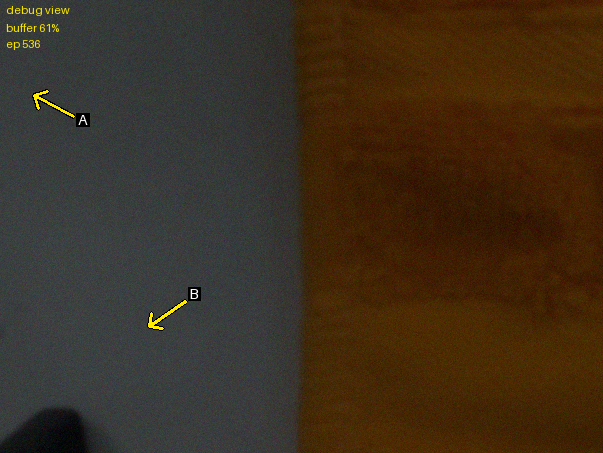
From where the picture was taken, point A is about 11.1 cm away.
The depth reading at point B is 12.0 cm.
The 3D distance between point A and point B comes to 3.4 cm.
